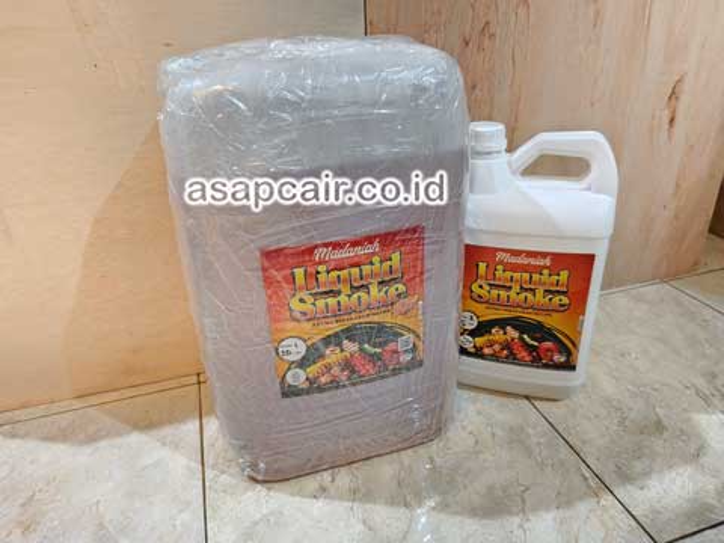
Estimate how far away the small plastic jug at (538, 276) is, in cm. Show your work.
Edge pixels: (552, 131), (538, 398)
Actual span ~ 34.0 cm
Span in pixels = sqrt((552 - 538)**2 + (398 - 131)**2) = 267 px
Focal length ~ 480 px
Depth = focal length * actual span / span in pixels = 480 * 34.0 / 267 = 61.1 cm
